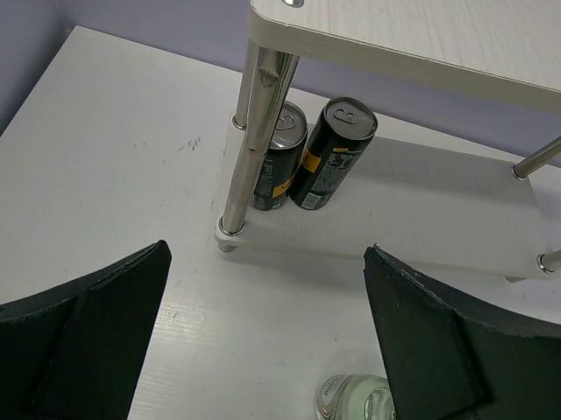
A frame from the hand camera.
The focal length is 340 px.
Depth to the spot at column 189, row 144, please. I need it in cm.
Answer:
52.0 cm
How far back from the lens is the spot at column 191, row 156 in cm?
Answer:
51.3 cm
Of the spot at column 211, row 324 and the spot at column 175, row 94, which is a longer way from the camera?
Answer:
The spot at column 175, row 94
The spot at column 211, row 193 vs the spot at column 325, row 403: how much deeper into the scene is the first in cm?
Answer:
12.0 cm
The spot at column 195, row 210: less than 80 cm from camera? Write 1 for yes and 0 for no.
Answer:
1
